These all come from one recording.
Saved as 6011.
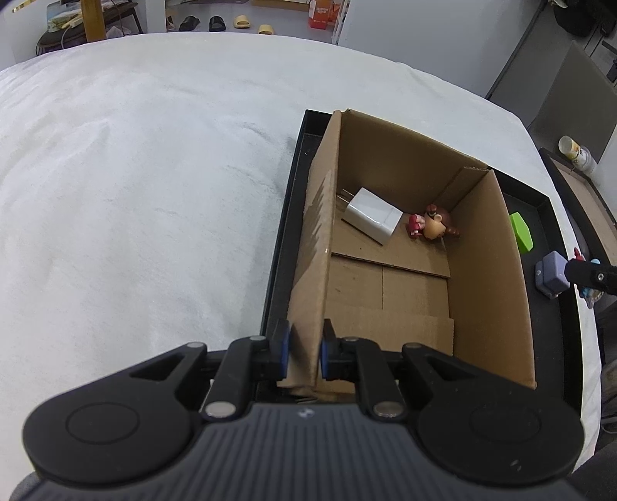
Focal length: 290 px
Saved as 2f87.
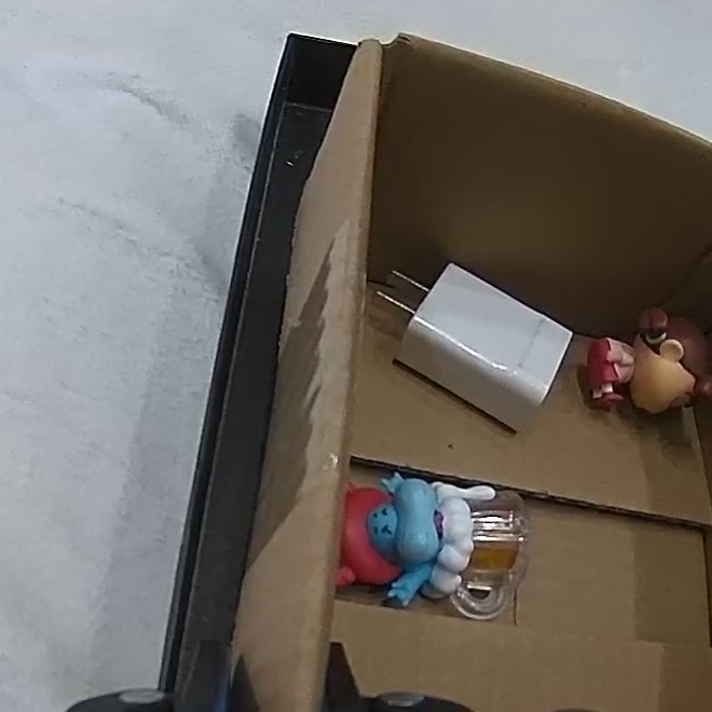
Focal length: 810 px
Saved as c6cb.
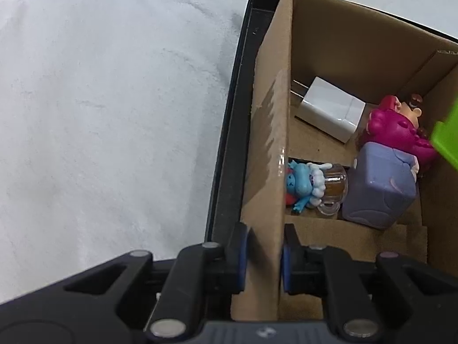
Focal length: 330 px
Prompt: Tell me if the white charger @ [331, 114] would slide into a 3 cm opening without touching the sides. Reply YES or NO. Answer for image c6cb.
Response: NO.

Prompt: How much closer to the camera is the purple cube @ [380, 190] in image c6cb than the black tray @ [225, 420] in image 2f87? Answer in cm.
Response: 3 cm.

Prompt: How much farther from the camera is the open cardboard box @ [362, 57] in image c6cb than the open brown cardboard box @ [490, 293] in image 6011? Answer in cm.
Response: 4 cm.

